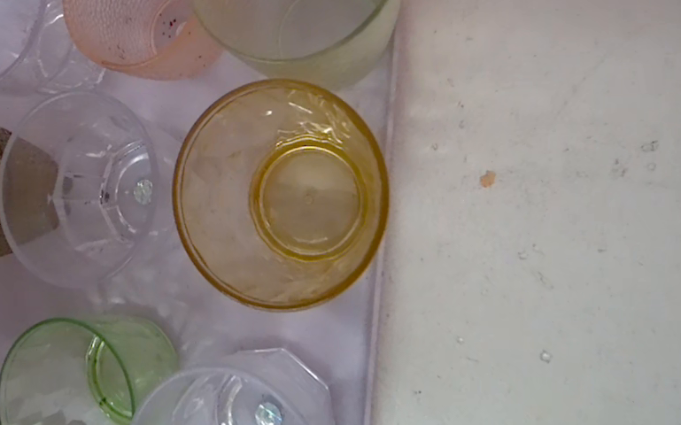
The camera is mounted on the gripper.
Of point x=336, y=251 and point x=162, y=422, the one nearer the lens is point x=162, y=422.
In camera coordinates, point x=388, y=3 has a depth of 20.6 centimetres.
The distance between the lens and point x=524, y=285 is 31.4 centimetres.
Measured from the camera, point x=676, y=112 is 30.9 centimetres away.
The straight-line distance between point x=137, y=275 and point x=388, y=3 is 20.6 centimetres.
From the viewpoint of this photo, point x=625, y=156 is 31.1 centimetres away.
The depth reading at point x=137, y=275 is 33.1 centimetres.
